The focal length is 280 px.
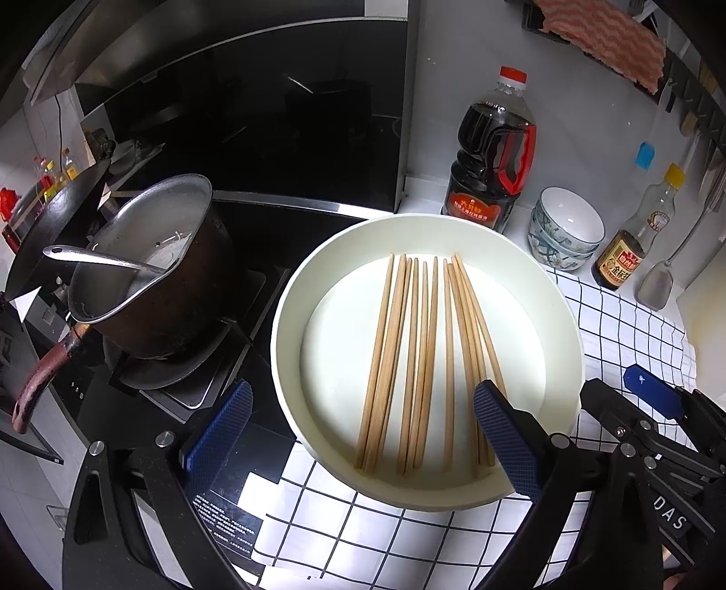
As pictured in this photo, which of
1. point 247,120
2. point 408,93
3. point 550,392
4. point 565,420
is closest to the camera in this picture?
point 565,420

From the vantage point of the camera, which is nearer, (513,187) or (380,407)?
(380,407)

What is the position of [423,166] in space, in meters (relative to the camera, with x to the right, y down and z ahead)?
(0.100, -0.226, 0.413)

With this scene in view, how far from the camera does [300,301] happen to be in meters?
0.263

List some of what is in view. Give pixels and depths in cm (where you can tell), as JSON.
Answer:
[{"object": "pot", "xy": [178, 291], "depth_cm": 18.5}, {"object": "black stove", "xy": [254, 291], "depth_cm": 33.6}, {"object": "ladle", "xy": [105, 259]}]

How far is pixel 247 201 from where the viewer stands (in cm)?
45.2

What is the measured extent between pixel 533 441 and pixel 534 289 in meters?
0.259

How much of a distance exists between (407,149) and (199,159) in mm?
382

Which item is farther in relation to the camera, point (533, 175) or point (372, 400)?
point (533, 175)

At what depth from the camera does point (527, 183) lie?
365 millimetres

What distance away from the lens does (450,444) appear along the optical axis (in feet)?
0.713

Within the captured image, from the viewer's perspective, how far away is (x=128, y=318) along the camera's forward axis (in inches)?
6.29

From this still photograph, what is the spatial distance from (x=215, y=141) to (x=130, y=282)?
0.902 ft

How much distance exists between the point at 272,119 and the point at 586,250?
0.479 m

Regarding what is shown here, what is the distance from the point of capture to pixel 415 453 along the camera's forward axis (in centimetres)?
21.3

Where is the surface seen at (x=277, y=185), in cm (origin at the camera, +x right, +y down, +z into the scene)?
(-14.3, -19.8, 42.3)

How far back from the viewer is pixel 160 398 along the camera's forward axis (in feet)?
0.819

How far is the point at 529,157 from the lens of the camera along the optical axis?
25.1 cm
